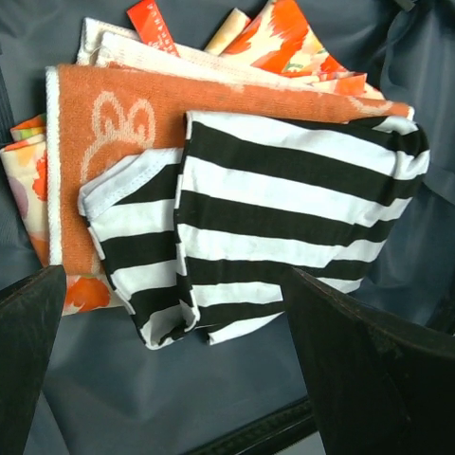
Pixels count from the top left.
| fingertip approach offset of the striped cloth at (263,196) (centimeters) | 8.0 |
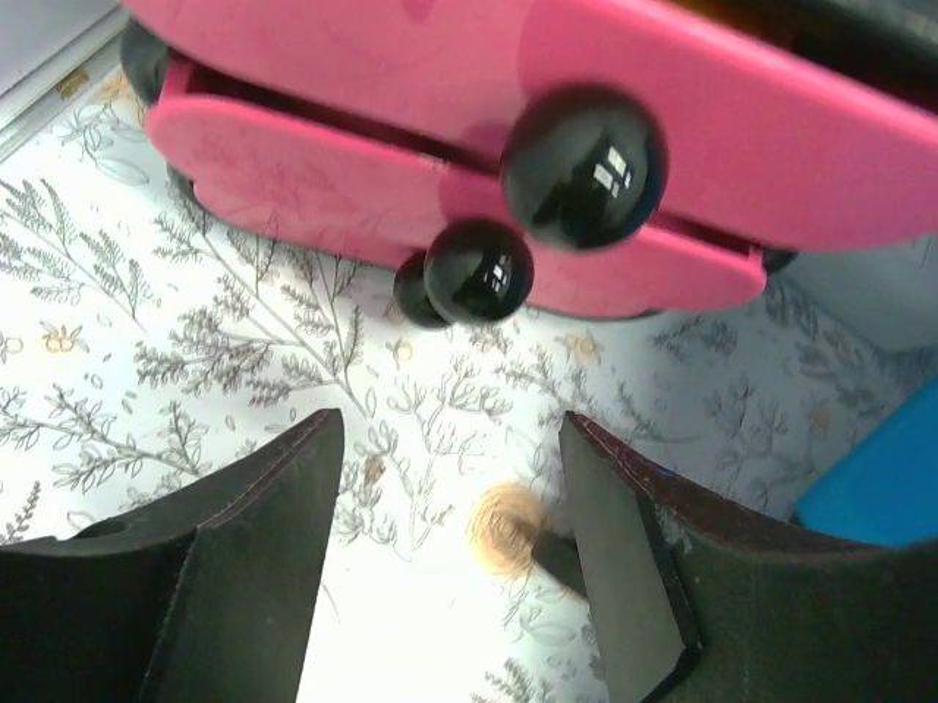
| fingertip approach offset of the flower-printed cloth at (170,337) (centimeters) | 6.5 |
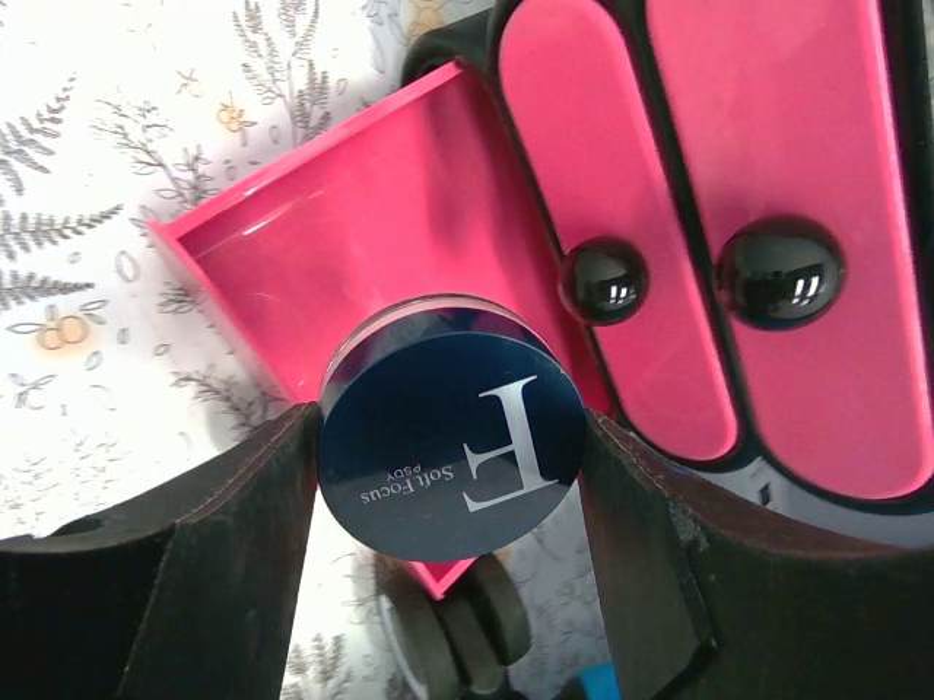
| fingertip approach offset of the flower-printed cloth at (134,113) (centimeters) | 10.3 |
